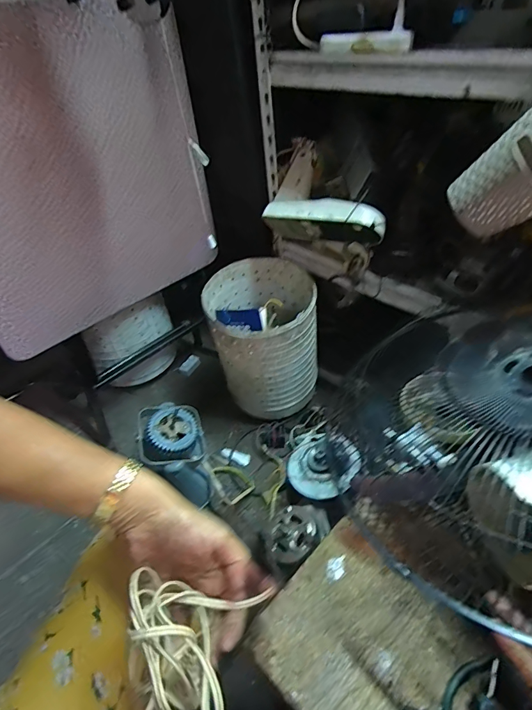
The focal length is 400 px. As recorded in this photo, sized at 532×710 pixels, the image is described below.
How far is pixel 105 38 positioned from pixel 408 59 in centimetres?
53.8

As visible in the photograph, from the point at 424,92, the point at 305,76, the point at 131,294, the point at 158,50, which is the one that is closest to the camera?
the point at 424,92

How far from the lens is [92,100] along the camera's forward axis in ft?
2.494

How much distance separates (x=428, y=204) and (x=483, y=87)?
0.219m

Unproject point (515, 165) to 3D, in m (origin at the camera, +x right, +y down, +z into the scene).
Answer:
(0.297, -0.226, 0.478)

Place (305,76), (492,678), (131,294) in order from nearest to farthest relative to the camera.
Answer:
(492,678) → (305,76) → (131,294)

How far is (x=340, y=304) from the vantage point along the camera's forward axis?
3.168 feet

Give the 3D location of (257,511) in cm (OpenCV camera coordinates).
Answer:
(-2.0, 36.4, 93.4)

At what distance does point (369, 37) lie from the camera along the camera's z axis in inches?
23.53

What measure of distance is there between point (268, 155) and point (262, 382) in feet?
1.651

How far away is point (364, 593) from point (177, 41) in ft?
3.382

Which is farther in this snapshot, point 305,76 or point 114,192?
point 114,192

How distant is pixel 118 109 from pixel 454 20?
0.611 metres

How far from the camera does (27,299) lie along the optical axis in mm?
827

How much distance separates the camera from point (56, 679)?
371mm

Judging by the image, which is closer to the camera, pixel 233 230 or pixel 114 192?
pixel 114 192

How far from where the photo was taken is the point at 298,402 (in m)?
1.075

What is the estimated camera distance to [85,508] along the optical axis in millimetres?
320

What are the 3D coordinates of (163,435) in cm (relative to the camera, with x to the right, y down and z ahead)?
(-22.3, 17.6, 87.3)

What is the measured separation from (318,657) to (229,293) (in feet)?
2.575

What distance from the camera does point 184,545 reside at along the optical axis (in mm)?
324

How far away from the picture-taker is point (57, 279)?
858mm
